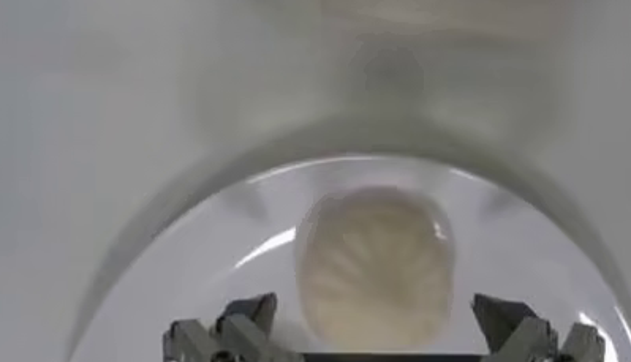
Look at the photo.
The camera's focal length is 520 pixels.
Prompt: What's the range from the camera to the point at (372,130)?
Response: 0.294 meters

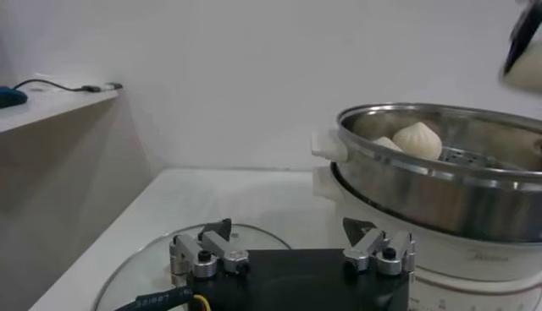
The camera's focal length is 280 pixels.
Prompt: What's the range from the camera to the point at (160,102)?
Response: 0.688 meters

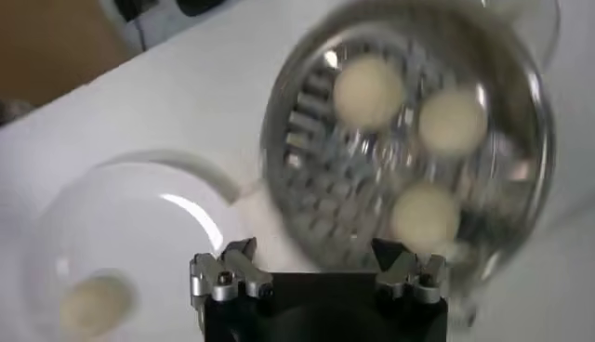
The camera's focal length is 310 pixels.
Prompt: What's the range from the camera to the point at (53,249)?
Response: 0.433 meters

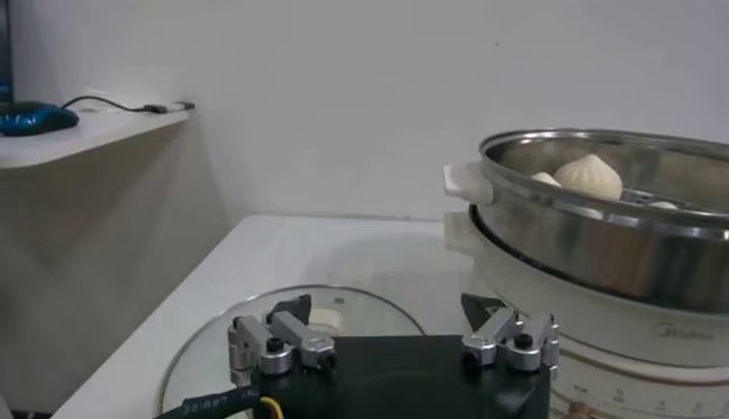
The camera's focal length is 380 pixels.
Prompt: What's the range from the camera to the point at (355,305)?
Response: 0.492 meters

